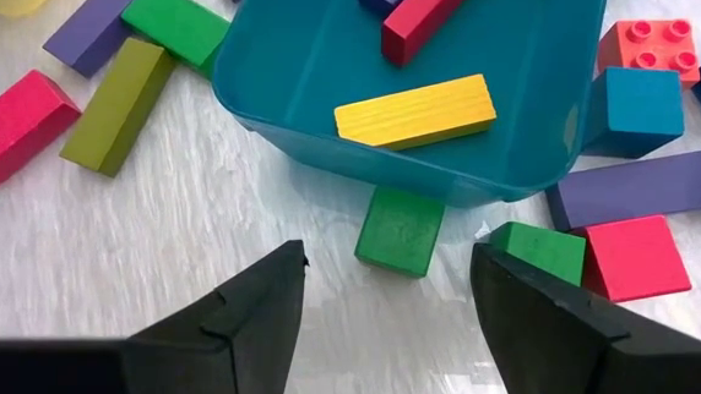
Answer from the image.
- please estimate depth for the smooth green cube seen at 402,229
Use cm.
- 16.6 cm.
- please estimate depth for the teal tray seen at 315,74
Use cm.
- 21.2 cm.
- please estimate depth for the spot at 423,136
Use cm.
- 18.7 cm.
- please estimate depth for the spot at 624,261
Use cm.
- 15.1 cm.
